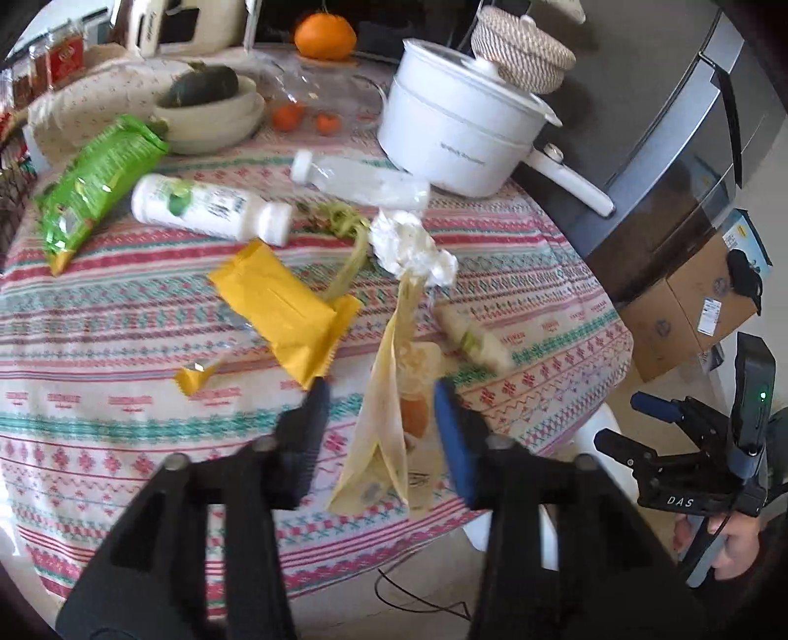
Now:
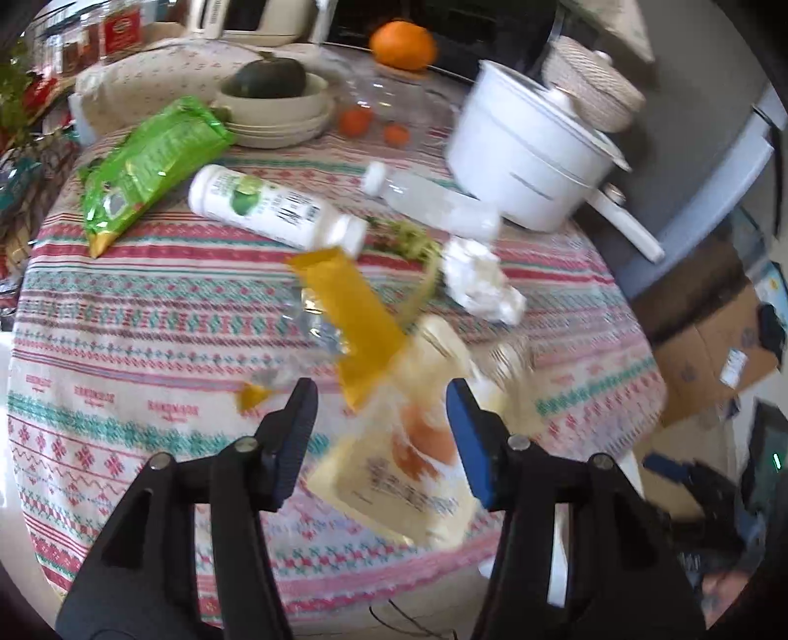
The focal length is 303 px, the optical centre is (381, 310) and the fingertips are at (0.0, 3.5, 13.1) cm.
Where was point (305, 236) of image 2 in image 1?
[235, 227]
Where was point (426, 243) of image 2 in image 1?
[356, 220]
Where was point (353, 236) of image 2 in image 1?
[279, 222]
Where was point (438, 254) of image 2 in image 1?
[367, 229]
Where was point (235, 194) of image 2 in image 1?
[170, 197]
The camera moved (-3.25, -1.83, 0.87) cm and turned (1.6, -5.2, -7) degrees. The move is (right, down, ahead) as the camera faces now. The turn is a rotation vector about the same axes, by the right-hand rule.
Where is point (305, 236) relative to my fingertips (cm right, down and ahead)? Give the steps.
Same point in image 1: (235, 227)
Lens distortion: too large to triangulate
Depth ~ 23.3 cm
Right of the camera ~ -6.1 cm
Down from the camera ~ -6.0 cm
From the fingertips = (right, down, depth) - fingertips = (-6.1, -6.0, 23.3) - (0.0, 3.5, 13.1) = (-6.1, -9.5, 10.2) cm
Between the fingers? no
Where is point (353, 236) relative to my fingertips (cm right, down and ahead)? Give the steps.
Same point in image 1: (279, 222)
Lens distortion: too large to triangulate
Depth ~ 24.0 cm
Right of the camera ~ -2.3 cm
Down from the camera ~ -6.0 cm
From the fingertips = (right, down, depth) - fingertips = (-2.3, -6.0, 24.0) - (0.0, 3.5, 13.1) = (-2.3, -9.5, 10.9) cm
Between the fingers? no
